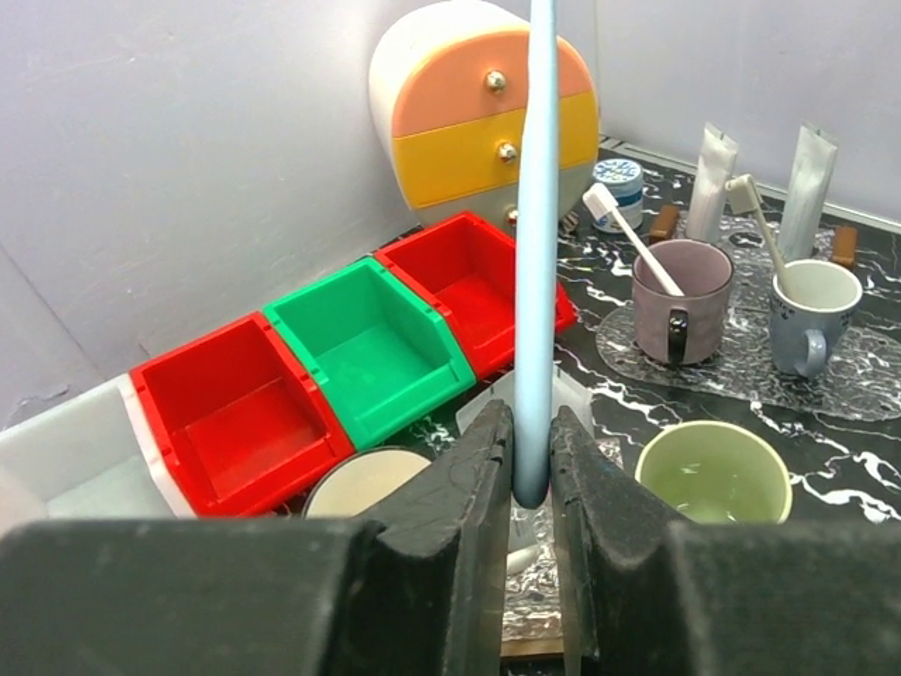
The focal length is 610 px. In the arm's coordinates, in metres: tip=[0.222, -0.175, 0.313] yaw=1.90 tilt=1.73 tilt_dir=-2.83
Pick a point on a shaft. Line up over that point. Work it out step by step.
Shaft: pixel (537, 211)
Where the gripper would land: (529, 416)
Offset right in the picture ≈ 0.006 m
Offset up in the picture ≈ 0.022 m
Picture right, in the arm's axes = (cos(yaw), sin(yaw)) = (cos(1.90), sin(1.90)) = (-0.323, 0.946)
Picture up, in the arm's axes = (-sin(yaw), cos(yaw)) = (-0.946, -0.323)
Move = offset right * picture right + offset up * picture up = 0.006 * (-0.323, 0.946) + 0.022 * (-0.946, -0.323) = (-0.023, -0.001) m
Goal = tip + move = (0.222, -0.175) + (-0.023, -0.001) = (0.199, -0.176) m
Distance to move = sqrt((-0.023)^2 + (-0.001)^2) = 0.023 m
Already lined up (within 0.02 m)? 0.023 >= 0.02, so no
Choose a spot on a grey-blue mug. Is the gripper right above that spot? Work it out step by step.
Grey-blue mug: pixel (813, 310)
Where the gripper would land: (529, 416)
Offset right in the picture ≈ 0.202 m
Offset up in the picture ≈ 0.276 m
Picture right, in the arm's axes = (cos(yaw), sin(yaw)) = (cos(1.90), sin(1.90)) = (-0.323, 0.946)
Picture up, in the arm's axes = (-sin(yaw), cos(yaw)) = (-0.946, -0.323)
Move = offset right * picture right + offset up * picture up = 0.202 * (-0.323, 0.946) + 0.276 * (-0.946, -0.323) = (-0.326, 0.102) m
Goal = tip + move = (0.222, -0.175) + (-0.326, 0.102) = (-0.104, -0.073) m
Distance to move = sqrt((-0.326)^2 + 0.102^2) = 0.342 m
Lined up (within 0.02 m)? 0.342 >= 0.02, so no
